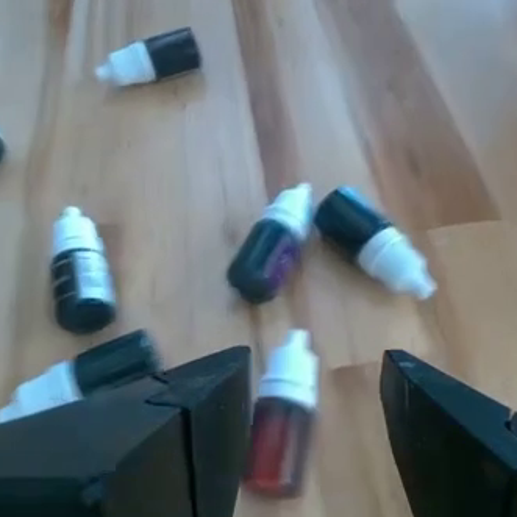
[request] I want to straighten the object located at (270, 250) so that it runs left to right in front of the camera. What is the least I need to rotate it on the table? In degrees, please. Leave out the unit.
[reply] 60
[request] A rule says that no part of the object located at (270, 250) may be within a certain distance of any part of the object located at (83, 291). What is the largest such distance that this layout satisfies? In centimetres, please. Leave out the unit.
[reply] 3.7
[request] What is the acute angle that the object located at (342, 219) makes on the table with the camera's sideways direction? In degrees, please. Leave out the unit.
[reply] 52
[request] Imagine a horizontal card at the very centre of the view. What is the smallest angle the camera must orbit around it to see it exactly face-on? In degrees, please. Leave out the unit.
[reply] 36
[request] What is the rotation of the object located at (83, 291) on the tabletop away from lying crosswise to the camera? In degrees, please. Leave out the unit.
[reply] 75
